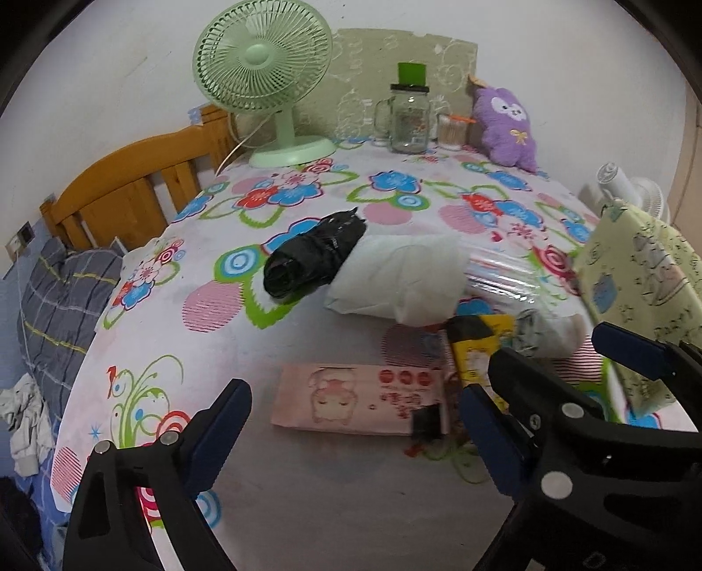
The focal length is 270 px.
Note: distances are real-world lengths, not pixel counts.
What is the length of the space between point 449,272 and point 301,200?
228mm

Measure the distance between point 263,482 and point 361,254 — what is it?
155 millimetres

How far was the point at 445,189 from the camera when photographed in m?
0.324

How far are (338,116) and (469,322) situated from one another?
0.567 meters

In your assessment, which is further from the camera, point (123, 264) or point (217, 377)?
point (123, 264)

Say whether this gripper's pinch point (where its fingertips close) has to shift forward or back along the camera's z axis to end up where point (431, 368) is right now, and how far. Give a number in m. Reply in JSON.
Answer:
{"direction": "forward", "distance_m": 0.024}

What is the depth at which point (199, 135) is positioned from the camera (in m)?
0.453

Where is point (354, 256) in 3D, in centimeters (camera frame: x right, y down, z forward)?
(0.0, -3.6, 18.8)

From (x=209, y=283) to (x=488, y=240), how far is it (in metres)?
0.269

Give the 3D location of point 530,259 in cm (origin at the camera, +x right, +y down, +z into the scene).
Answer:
(17.6, -4.7, 22.4)

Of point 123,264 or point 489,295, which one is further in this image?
point 123,264

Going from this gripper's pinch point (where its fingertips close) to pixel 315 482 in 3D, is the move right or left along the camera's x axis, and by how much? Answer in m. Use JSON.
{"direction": "left", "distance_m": 0.019}

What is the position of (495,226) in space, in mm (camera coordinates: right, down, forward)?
(157, -89, 262)

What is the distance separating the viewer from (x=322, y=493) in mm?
109

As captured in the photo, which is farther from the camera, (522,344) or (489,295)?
(489,295)

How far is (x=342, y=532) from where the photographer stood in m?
0.095

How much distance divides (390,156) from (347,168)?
0.334 ft

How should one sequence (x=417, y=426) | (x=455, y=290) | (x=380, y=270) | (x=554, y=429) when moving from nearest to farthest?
(x=554, y=429)
(x=417, y=426)
(x=455, y=290)
(x=380, y=270)

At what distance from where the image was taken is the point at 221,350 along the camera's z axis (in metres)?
0.167

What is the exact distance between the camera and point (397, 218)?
0.270 meters

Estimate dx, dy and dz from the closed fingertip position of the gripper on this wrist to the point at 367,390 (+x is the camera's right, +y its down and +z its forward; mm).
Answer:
(7, 9, 7)

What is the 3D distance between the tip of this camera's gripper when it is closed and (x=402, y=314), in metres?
0.042

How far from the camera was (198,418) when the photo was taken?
0.248 ft

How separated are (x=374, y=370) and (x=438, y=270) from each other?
0.068 meters

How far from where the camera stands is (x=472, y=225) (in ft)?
0.862

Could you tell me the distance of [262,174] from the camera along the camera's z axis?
0.393 metres

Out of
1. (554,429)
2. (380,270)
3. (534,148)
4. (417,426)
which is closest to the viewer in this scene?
(554,429)
